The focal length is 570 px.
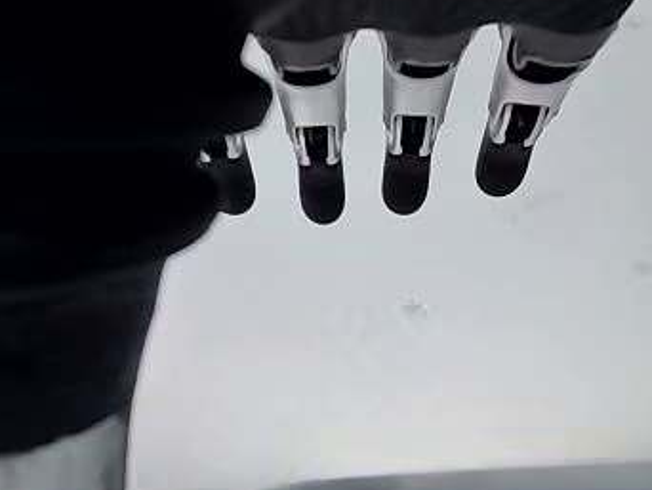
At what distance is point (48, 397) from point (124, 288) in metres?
0.014

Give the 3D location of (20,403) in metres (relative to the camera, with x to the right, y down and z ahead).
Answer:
(-0.031, 0.016, 0.055)

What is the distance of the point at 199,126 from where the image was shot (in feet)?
0.189

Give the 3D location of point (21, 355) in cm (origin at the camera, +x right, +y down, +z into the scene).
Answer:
(-2.9, 1.1, 5.3)

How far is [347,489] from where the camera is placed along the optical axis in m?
0.171

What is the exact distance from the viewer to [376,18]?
3.22 inches

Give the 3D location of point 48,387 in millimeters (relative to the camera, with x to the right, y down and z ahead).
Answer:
(-28, 14, 56)

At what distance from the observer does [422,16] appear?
0.081 m

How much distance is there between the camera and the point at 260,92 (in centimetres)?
6.4

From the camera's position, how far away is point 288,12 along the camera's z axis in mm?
73

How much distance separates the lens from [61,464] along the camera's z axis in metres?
0.060

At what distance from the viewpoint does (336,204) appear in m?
0.190

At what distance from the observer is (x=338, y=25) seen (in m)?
0.084
